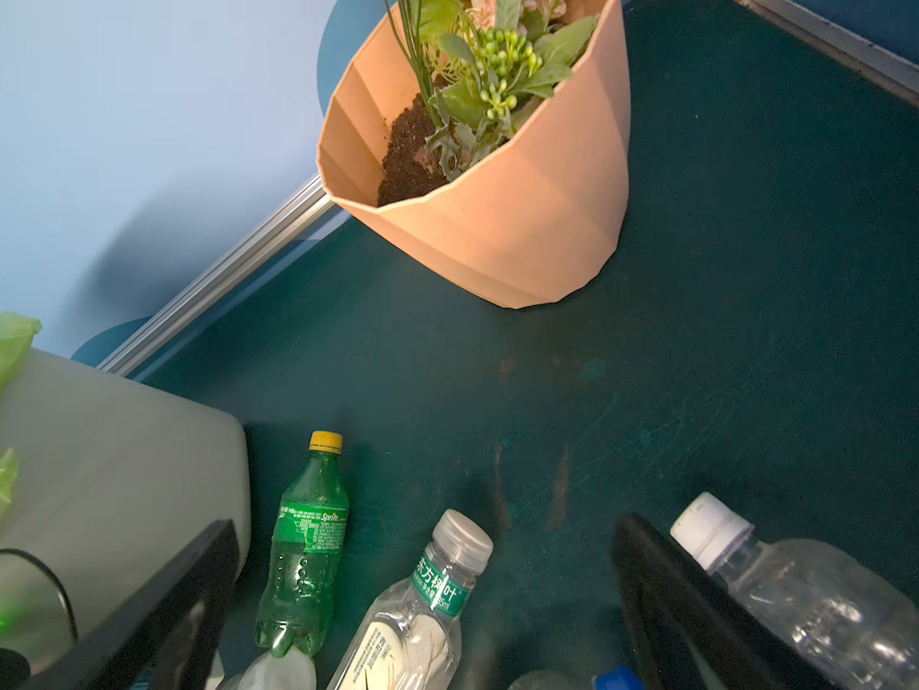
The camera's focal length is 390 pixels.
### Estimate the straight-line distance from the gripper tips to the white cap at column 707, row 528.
Roughly 0.184 metres.

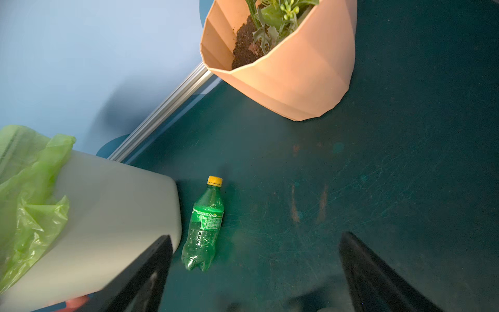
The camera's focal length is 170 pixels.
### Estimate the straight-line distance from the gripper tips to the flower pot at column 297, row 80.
Roughly 0.166 metres.

